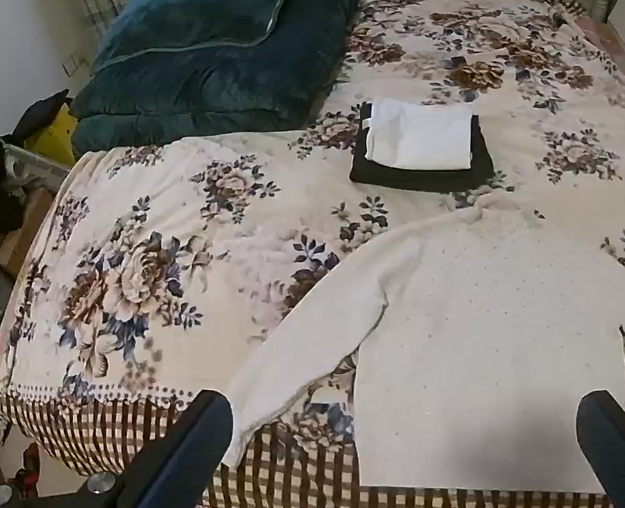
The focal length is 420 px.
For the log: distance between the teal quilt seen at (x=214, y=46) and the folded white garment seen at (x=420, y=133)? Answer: Approx. 62.2 centimetres.
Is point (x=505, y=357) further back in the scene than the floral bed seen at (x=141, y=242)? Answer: No.
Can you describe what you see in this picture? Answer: A cream long-sleeved top is spread out on a floral bed, with a small stack of folded fabric and a thick teal quilt further back.
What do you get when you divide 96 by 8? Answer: 12
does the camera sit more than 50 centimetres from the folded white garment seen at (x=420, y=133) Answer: Yes.
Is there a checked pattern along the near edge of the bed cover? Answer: Yes, there is.
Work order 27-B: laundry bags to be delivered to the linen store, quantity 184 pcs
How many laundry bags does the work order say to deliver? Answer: The work order says to deliver 184 pcs.
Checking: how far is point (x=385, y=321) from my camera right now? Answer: Approx. 69.5 centimetres.
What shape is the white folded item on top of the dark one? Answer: Roughly rectangular
